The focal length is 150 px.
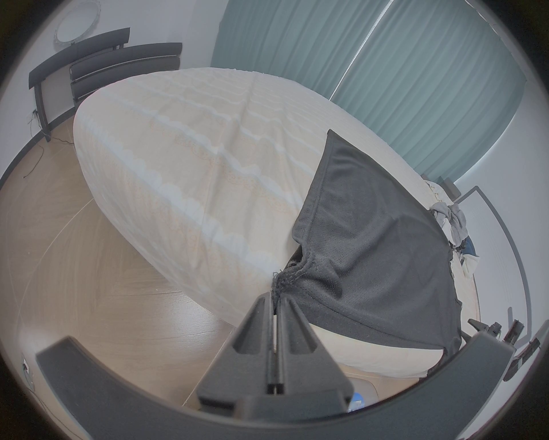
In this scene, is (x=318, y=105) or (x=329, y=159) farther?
(x=318, y=105)

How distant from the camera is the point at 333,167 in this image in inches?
8.77

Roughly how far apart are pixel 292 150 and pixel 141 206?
0.209 metres

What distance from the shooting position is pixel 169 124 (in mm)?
154

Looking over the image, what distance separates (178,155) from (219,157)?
0.151 feet

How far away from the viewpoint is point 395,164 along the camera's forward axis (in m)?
0.582

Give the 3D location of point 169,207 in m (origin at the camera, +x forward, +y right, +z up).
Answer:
(0.116, -0.093, 0.011)

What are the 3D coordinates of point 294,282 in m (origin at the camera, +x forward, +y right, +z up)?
(0.113, 0.017, -0.050)

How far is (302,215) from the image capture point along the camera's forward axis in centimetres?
15.0

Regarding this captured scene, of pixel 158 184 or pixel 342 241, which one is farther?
pixel 342 241

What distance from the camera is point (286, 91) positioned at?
50.5cm

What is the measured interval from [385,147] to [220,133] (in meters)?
1.028

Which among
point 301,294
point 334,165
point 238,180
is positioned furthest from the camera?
point 334,165

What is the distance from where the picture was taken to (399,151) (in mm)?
1175

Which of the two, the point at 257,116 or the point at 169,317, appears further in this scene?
the point at 169,317

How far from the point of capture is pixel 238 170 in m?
0.153

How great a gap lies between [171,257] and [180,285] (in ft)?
0.298

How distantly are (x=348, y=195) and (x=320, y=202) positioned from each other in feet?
0.213

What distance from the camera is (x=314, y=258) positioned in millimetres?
122

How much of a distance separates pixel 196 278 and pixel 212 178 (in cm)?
10.0

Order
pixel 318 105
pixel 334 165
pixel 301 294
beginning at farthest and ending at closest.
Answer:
1. pixel 318 105
2. pixel 334 165
3. pixel 301 294

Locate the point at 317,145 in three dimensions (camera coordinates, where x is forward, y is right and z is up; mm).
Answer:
(268, 85, 146)

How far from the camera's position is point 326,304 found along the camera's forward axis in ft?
0.376
